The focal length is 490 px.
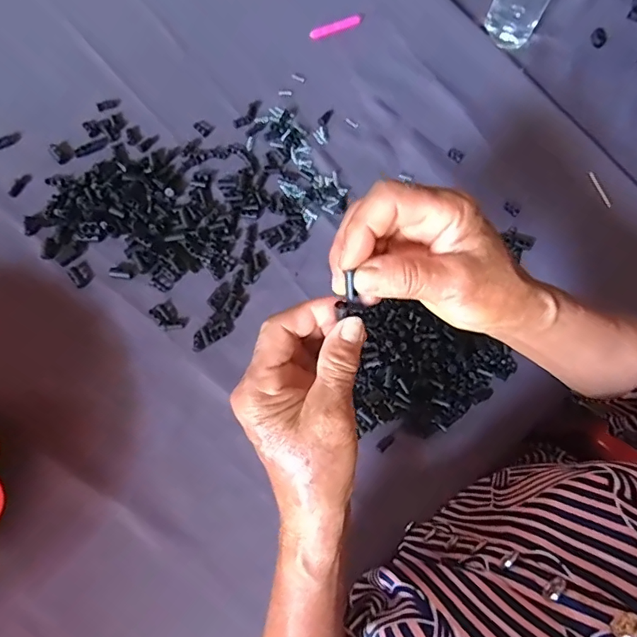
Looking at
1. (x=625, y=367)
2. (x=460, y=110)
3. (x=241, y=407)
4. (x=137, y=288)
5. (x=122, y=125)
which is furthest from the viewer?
(x=460, y=110)

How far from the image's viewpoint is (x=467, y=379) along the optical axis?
432 millimetres

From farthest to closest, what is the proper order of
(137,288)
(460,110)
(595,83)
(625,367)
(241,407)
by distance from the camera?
1. (595,83)
2. (460,110)
3. (137,288)
4. (625,367)
5. (241,407)

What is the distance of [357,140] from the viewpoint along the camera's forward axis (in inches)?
20.27

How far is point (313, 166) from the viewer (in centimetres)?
49.5

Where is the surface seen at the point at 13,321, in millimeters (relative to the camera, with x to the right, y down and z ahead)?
(-249, 3, 413)

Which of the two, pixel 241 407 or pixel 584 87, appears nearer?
pixel 241 407

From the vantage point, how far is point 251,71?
1.740 ft

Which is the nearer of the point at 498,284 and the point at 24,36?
the point at 498,284

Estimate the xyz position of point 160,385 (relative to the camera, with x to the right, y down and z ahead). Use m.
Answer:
(-0.132, 0.056, 0.413)

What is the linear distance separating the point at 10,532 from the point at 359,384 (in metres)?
0.280

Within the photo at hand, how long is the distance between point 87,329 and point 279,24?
0.393 meters

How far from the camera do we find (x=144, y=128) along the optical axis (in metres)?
0.492

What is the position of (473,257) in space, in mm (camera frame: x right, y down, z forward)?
(81, -32, 249)

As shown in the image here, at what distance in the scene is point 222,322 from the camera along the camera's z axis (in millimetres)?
432

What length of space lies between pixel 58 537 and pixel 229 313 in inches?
8.38

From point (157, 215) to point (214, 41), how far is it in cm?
22.4

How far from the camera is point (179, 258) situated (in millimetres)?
448

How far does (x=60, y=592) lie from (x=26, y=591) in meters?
0.022

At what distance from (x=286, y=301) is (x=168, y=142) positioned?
19.9 centimetres

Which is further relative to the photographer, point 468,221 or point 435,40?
point 435,40

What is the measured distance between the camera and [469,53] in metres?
0.569

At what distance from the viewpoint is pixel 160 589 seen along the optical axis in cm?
36.8
